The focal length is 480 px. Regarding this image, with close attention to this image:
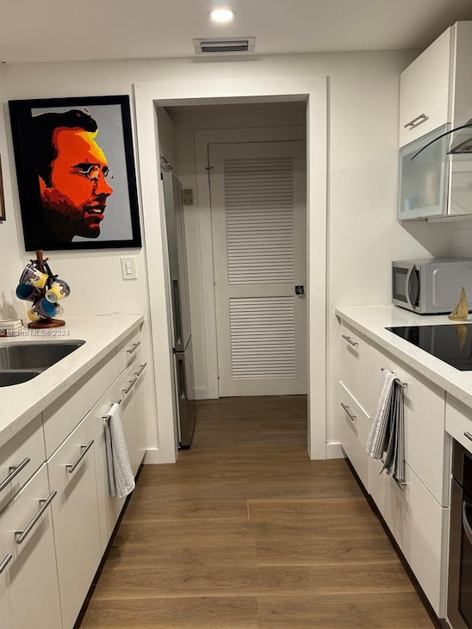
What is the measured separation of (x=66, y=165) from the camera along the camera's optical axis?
2.72 metres

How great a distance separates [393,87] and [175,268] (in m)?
1.60

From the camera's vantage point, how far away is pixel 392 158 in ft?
9.02

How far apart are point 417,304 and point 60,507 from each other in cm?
186

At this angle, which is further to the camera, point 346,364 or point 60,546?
point 346,364

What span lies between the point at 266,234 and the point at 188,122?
1.07m

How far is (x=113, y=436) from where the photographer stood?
2.02 metres

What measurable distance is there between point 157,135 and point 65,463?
196 cm

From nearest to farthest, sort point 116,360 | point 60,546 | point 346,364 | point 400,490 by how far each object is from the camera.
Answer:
point 60,546, point 400,490, point 116,360, point 346,364

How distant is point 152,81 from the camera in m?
2.69

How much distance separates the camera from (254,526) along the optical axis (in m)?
2.29

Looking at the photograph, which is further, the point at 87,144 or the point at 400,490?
the point at 87,144

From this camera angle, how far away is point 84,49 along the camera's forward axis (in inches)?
99.4

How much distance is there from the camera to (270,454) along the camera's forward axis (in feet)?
10.0

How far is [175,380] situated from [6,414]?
1.88 m

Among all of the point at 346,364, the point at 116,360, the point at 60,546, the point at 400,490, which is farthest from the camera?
the point at 346,364

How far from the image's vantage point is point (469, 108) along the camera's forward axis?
2069mm

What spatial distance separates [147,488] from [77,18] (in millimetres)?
2352

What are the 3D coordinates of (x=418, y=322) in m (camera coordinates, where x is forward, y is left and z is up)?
(2.28, -0.86, -0.04)

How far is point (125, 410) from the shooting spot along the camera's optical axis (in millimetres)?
2424

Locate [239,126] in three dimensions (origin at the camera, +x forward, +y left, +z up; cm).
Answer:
(388, -2, 148)

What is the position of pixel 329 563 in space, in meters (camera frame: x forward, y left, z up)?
(2.01, -0.40, -1.05)

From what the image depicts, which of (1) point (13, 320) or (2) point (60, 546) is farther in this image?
(1) point (13, 320)
